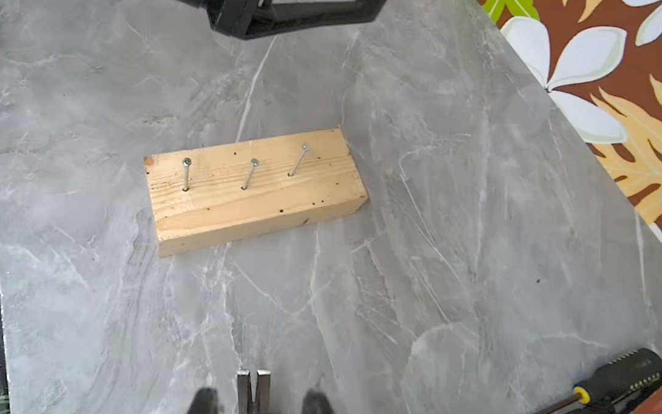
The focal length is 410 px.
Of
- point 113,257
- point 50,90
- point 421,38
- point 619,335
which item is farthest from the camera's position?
point 421,38

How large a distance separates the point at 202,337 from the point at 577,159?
0.528m

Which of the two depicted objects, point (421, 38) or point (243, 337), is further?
point (421, 38)

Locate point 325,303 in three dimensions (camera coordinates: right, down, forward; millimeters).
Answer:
(-9, 83, 392)

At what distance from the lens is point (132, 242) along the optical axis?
1.136ft

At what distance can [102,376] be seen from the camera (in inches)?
11.75

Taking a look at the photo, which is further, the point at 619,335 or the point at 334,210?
the point at 619,335

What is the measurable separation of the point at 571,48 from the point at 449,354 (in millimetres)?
454

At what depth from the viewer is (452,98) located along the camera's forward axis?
57.5 cm

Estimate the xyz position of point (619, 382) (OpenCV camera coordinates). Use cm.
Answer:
(25.8, 14.8, 44.4)

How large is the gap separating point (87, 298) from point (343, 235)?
0.246 metres

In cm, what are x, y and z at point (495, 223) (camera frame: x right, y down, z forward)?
(17.9, 1.6, 50.7)

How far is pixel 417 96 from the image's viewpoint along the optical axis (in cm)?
55.4

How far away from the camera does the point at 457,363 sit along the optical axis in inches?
16.40

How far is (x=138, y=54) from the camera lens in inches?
16.88

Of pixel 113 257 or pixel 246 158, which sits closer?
pixel 113 257

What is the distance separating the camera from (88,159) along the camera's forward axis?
1.184 ft

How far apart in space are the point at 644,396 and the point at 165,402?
17.18 inches

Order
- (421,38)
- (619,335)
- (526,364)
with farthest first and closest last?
(421,38)
(619,335)
(526,364)

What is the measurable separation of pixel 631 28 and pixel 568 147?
0.147 metres

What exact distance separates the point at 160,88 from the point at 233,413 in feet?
1.021

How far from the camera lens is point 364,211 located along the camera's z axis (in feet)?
1.477

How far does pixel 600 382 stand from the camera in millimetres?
443
